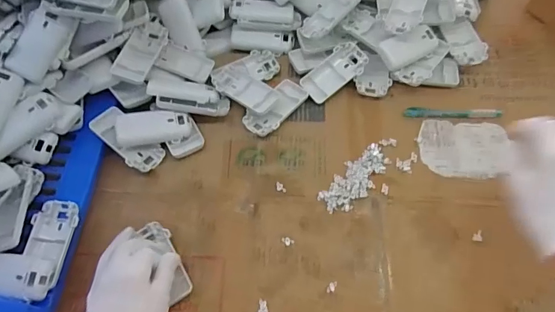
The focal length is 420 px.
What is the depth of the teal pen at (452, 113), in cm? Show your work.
Edges: (403, 111), (501, 113)
Actual size across the line of sight ≈ 13.4 cm
Size in the image = √((501 - 403)² + (113 - 111)²) = 98 px
Distance = focal length · actual size / size in the image = 420 · 13.4 / 98 = 57.4 cm
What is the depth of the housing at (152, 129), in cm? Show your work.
Edges: (115, 133), (192, 123)
Actual size across the line of sight ≈ 10.1 cm
Size in the image = √((192 - 115)² + (133 - 123)²) = 78 px
Distance = focal length · actual size / size in the image = 420 · 10.1 / 78 = 54.4 cm
